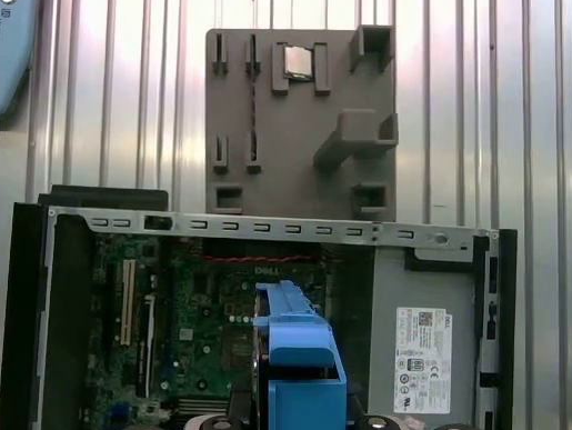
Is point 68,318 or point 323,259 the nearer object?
point 68,318

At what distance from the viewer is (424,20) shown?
0.52 meters

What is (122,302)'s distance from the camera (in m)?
0.44

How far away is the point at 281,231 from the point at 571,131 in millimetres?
415

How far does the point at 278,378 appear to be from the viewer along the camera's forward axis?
12.2cm

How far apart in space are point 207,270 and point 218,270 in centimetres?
1.2

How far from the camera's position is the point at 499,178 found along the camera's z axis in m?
0.52

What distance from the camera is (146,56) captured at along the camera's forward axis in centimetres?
49.0

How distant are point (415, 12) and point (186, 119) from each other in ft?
0.96

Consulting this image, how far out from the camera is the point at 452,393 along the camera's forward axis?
330 millimetres

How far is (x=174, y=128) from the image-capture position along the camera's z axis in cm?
48.5

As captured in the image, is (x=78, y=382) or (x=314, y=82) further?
(x=314, y=82)

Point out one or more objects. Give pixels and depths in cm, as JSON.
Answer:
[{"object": "motherboard", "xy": [211, 321], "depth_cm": 45.5}, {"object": "disk", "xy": [298, 399], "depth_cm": 11.7}]

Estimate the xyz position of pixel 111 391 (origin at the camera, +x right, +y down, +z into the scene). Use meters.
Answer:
(-0.180, 0.182, 0.439)

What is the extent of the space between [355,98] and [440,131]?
0.11m

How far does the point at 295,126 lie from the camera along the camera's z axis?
48.9 centimetres

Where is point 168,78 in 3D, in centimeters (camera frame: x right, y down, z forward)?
(-13.2, -15.2, 48.8)

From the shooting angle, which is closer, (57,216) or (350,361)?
(57,216)
